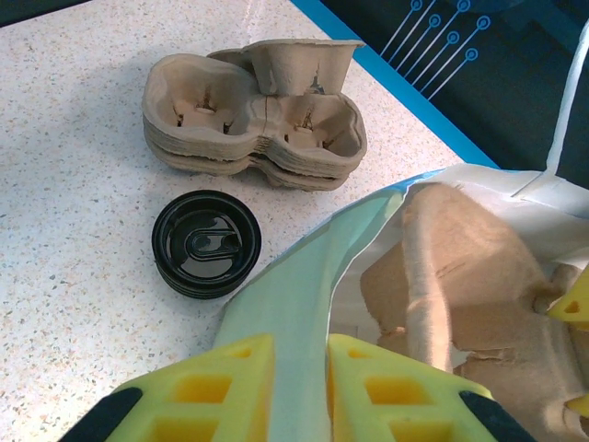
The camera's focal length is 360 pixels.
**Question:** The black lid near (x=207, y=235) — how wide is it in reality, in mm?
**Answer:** That'd be about 92 mm.

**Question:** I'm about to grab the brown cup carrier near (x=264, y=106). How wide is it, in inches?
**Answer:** It's about 4.4 in across.

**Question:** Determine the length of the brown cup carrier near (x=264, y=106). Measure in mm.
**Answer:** My estimate is 213 mm.

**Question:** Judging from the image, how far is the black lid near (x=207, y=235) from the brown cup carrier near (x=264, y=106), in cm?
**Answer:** Straight line: 13.3 cm.

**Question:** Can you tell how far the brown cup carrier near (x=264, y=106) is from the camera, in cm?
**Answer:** The camera is 34.1 cm from the brown cup carrier near (x=264, y=106).

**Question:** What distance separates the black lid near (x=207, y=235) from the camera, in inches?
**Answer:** Estimated at 12.6 in.

